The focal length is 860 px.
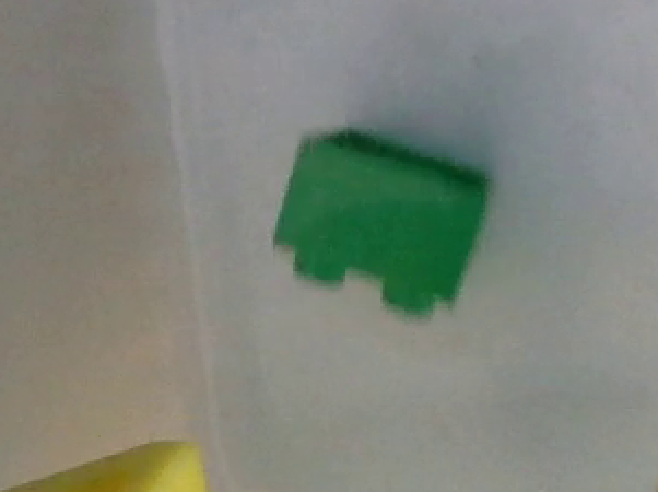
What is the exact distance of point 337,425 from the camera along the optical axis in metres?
0.179

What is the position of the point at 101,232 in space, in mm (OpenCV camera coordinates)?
(-46, -3, 181)

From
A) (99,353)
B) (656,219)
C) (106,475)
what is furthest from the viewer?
(99,353)

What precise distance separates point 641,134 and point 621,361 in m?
0.044

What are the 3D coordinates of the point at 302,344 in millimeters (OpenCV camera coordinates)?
(-5, 20, 177)

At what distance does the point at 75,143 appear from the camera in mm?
177

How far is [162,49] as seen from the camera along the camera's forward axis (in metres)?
0.170

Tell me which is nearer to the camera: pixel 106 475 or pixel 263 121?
pixel 106 475

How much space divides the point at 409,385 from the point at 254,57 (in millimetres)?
72

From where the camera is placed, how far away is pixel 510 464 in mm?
173

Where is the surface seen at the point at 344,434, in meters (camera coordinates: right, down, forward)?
(0.003, 0.038, 0.179)

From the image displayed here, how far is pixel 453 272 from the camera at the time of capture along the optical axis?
143 mm

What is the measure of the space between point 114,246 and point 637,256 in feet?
0.342

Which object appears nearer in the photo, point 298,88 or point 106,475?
point 106,475

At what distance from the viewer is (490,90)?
0.524 feet

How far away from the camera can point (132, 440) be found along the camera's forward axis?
0.191 m

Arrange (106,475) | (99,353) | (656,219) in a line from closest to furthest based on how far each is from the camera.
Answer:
(106,475) < (656,219) < (99,353)

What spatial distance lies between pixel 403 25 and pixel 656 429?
9.3 centimetres

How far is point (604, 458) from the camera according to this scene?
16.8 cm

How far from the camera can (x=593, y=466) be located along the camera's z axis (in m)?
0.169

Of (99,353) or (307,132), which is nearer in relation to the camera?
(307,132)

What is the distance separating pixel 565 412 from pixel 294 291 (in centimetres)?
5.9

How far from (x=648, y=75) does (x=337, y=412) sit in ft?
0.297
